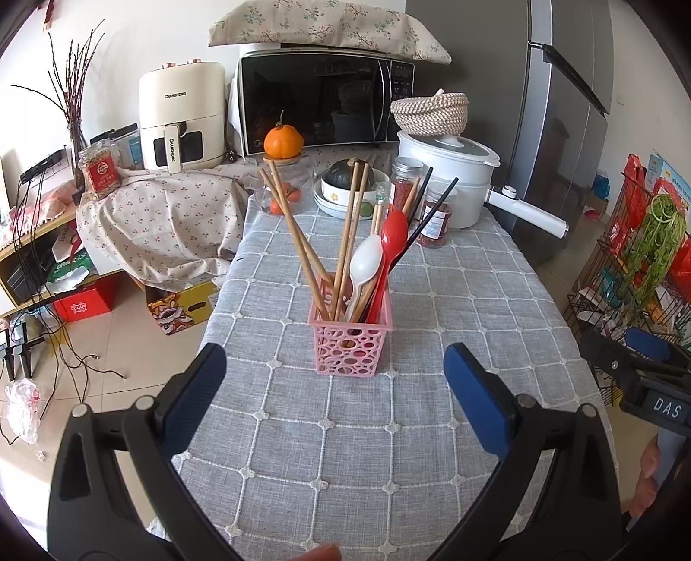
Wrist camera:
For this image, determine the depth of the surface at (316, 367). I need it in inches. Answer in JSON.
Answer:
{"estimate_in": 12.2}
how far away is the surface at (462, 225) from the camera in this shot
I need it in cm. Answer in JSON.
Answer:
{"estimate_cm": 53.5}
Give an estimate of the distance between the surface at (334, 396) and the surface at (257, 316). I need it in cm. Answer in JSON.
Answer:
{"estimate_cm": 16.2}
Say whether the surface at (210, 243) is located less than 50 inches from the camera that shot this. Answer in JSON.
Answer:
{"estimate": true}
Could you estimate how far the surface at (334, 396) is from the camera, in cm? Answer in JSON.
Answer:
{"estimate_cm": 28.0}
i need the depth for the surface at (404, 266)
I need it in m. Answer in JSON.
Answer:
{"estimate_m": 0.456}
